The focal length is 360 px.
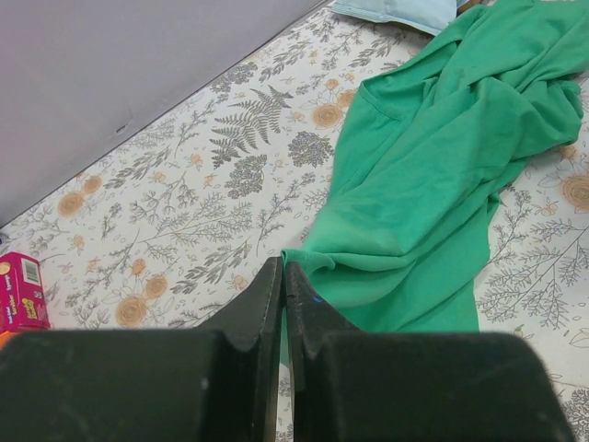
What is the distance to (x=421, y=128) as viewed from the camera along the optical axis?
1.305 ft

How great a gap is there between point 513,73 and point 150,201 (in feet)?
1.577

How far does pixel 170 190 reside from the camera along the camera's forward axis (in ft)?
1.624

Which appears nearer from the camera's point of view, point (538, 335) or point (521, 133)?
point (538, 335)

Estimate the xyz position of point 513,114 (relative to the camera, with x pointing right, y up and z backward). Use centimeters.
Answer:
(24.3, 11.7, -38.2)

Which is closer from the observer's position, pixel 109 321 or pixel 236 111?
pixel 109 321

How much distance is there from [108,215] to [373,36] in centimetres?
47.0

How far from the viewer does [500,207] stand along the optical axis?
40.3 cm

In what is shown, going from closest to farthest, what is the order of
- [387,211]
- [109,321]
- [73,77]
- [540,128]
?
[387,211], [540,128], [109,321], [73,77]

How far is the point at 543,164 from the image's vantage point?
414 mm

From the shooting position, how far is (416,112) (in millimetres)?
465

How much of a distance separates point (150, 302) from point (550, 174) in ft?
1.606

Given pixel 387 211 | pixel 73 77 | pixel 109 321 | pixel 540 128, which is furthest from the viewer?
pixel 73 77

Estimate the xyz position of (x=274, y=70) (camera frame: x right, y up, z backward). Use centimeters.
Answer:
(-1.9, 23.7, -55.3)

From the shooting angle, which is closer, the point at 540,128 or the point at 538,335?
the point at 538,335

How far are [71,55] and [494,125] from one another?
1.673ft

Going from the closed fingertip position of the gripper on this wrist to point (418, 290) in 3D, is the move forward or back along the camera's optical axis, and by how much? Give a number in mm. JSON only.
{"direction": "forward", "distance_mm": 203}

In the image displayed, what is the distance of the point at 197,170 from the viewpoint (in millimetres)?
500

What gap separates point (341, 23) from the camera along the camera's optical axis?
1.868ft

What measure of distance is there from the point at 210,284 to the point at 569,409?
1.212 feet

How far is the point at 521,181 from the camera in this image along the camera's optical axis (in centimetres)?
41.0

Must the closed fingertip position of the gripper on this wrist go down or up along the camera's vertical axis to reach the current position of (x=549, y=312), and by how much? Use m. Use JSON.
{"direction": "down", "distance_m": 0.069}

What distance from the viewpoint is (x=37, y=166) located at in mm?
515

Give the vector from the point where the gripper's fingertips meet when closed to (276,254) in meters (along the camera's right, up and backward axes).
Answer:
(-0.011, -0.018, -0.278)

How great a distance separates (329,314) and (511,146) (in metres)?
0.392

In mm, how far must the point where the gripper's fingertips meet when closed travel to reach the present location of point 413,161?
267

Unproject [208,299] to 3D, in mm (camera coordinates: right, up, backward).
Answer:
(-92, -87, -419)
